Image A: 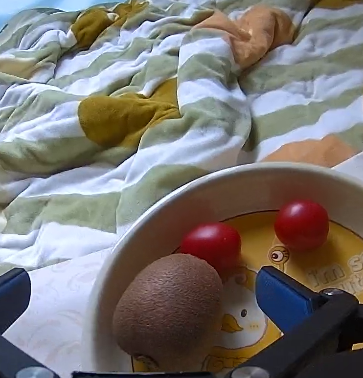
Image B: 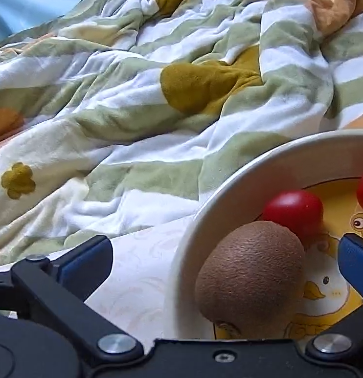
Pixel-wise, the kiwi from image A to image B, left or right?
right
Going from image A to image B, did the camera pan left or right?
left
